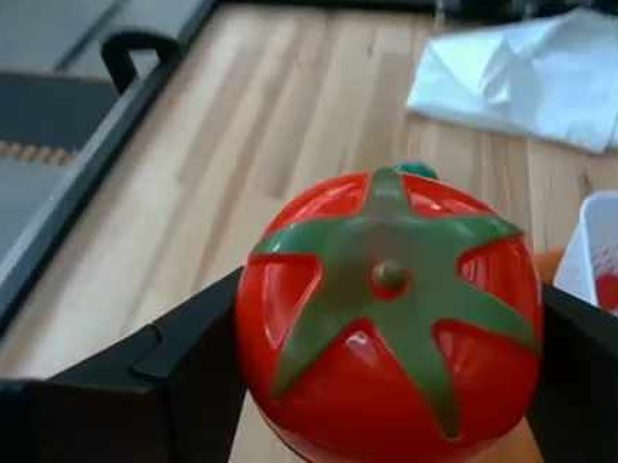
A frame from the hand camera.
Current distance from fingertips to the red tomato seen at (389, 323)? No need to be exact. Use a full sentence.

The straight-line distance between the gripper tips and the red tomato seen at (389, 323) is 4 centimetres.

